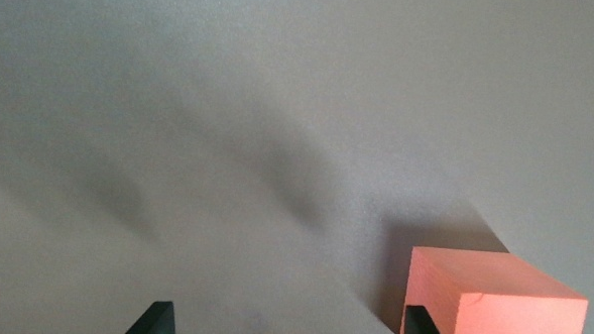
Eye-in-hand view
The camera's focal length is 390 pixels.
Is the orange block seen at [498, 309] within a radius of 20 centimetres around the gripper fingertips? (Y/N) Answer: Y
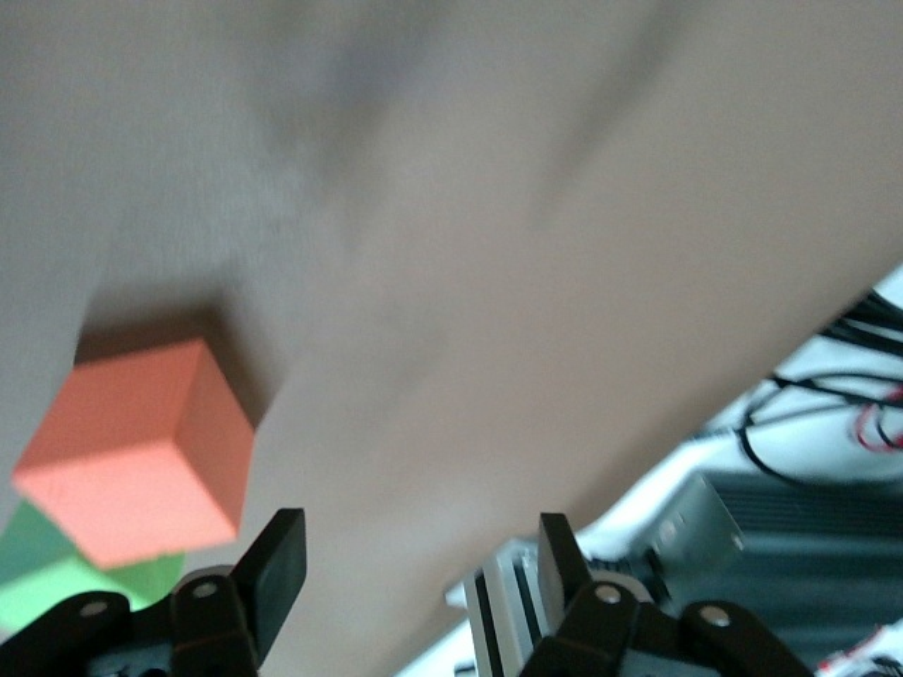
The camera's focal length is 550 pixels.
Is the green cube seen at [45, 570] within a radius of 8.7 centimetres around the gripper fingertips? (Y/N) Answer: N
